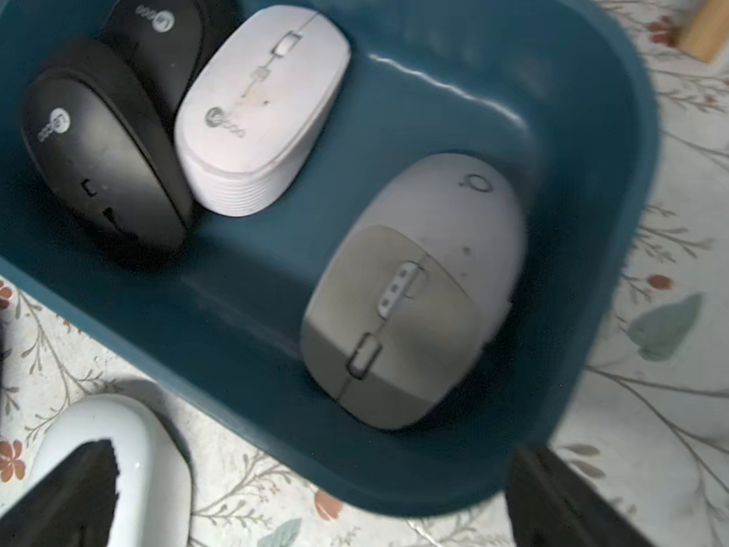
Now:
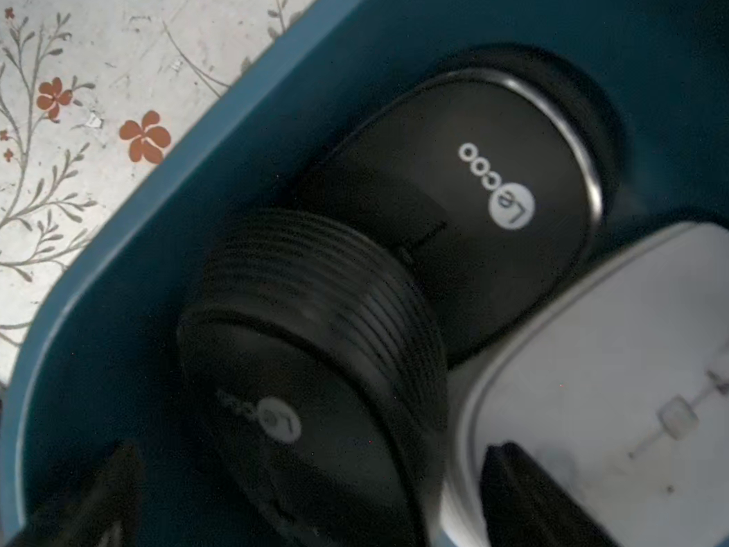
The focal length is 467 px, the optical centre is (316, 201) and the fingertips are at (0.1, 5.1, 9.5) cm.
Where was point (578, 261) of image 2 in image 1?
[205, 36]
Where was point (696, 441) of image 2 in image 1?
[271, 79]
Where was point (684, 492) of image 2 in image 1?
[274, 101]
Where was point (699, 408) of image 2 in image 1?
[270, 66]
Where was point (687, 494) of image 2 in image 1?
[276, 102]
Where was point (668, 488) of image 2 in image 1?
[265, 102]
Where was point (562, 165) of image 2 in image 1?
out of view
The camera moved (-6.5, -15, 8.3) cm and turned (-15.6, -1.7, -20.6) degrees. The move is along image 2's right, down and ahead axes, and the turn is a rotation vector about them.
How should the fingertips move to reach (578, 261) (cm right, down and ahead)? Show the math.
Match in image 1: (205, 36)
Lens distortion: small
Corrected for the turn = (205, 36) rotated by (15.6, 1.7, 20.6) degrees = (303, -156)
Shift in y = -156 - 261 = -417 px
Pixels from centre = -156 - 201 = -357 px
Depth = (focal length * move down - pixels from centre * move ahead) / shift = (467 * (-15) - (-357) * 8.3) / (-417) = (-7005 - (-2963.1)) / (-417) = -4041.9 / (-417) = 9.7 cm
Right of the camera = (x - centre x) * depth / focal length = (578 - 316) * 9.7 / 467 = 5.4 cm
Down from the camera = (y - centre y) * depth / focal length = (261 - 201) * 9.7 / 467 = 1.2 cm
Offset = (right, down, depth) - fingertips = (5.4, 1.2, 9.7) - (0.1, 5.1, 9.5) = (5.3, -3.9, 0.2) cm
Would closing now pinch that exact spot? no
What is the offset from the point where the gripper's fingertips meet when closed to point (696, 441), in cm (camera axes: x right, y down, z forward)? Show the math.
Match in image 1: (271, 79)
Lens distortion: small
Corrected for the turn = (271, 79) rotated by (15.6, 1.7, 20.6) degrees = (356, -75)
Shift in y = -75 - 441 = -516 px
Pixels from centre = -75 - 201 = -276 px
Depth = (focal length * move down - pixels from centre * move ahead) / shift = (467 * (-15) - (-276) * 8.3) / (-516) = (-7005 - (-2290.8)) / (-516) = -4714.2 / (-516) = 9.1 cm
Right of the camera: about 7.5 cm
Down from the camera: about 4.4 cm
Offset = (right, down, depth) - fingertips = (7.5, 4.4, 9.1) - (0.1, 5.1, 9.5) = (7.4, -0.7, -0.4) cm
Would closing now pinch that exact spot? no
